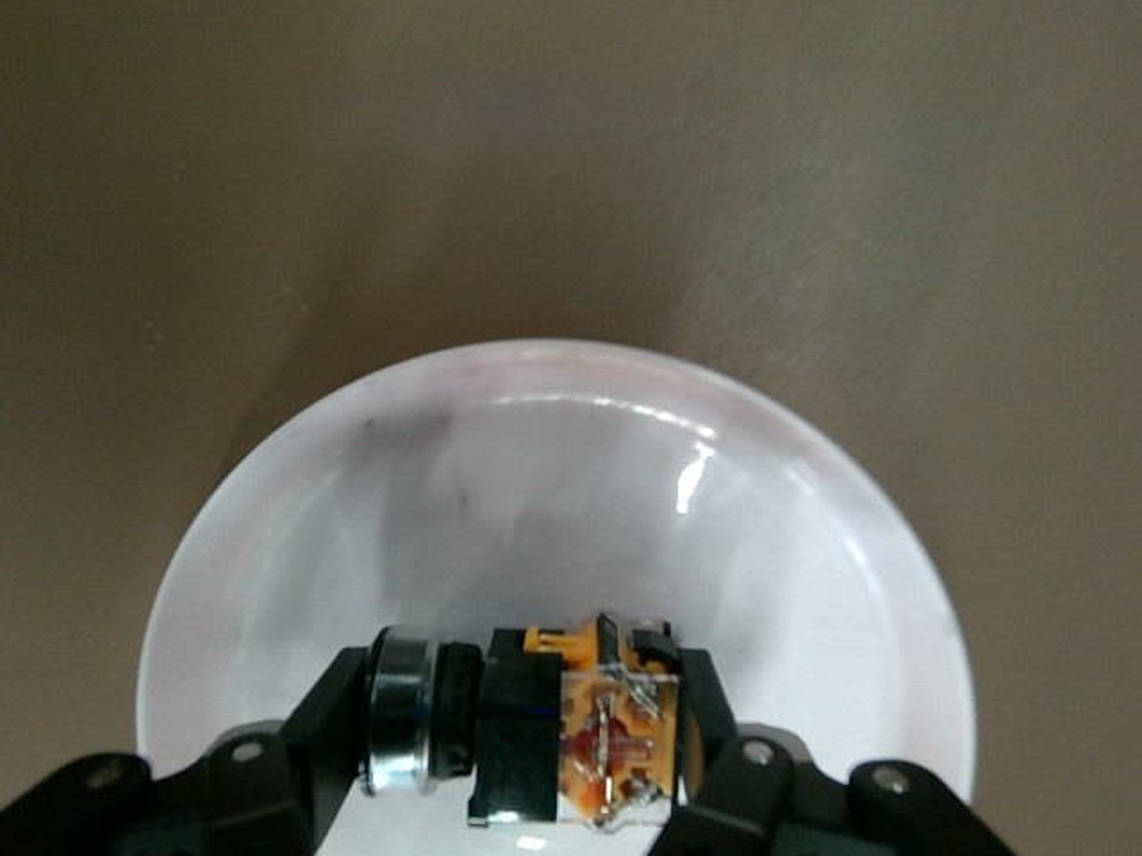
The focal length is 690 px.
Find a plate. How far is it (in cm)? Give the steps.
Location: (477, 489)
Edge pixels: (178, 551), (938, 575)
Apparent span = √((938 − 178)² + (575 − 551)²) = 760 px
Real span ≈ 16.2 cm
Depth = focal length × real span ÷ apparent span = 690 × 16.2 ÷ 760 = 14.7 cm
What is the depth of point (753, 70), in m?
0.148
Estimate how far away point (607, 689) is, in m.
0.136
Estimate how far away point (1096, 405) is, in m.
0.157
